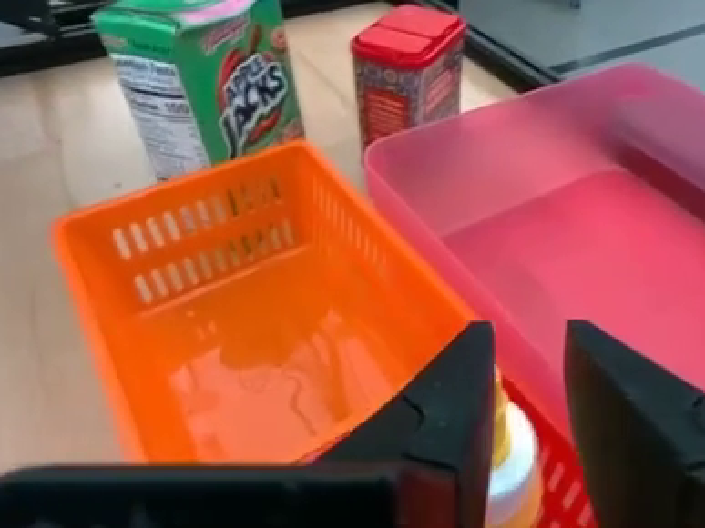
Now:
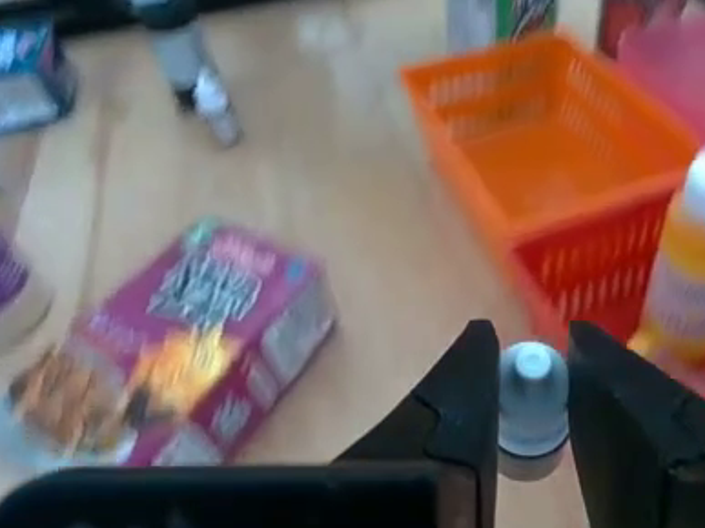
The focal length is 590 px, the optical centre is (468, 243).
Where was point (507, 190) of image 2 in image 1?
[240, 365]
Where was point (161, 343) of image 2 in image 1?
out of view
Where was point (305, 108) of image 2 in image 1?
out of view
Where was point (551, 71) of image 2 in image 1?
[294, 189]
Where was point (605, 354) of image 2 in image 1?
on the gripper
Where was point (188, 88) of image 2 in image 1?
out of view
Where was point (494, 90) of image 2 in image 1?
[217, 221]
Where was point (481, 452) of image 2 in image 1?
on the gripper
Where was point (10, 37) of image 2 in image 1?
out of view
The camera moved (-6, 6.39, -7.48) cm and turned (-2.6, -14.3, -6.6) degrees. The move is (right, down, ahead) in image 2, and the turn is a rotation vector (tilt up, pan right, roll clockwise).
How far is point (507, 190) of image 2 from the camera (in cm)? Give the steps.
Same point in image 1: (240, 365)
Lens distortion: small
With the camera's turn undone = (240, 365) rotated by (2.6, 14.3, 6.6) degrees = (388, 314)
Shift in y = 314 - 190 = 124 px
Pixels from centre = 314 - 243 = 71 px
Depth = (focal length * move down - pixels from centre * move ahead) / shift = (590 * 6.39 - 71 * (-7.48)) / 124 = (3770.1 - (-531.08)) / 124 = 4301.18 / 124 = 34.7 cm
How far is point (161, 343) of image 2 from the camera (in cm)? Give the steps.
Same point in image 1: out of view, so can't triangulate
Depth by eye ~ 22.6 cm
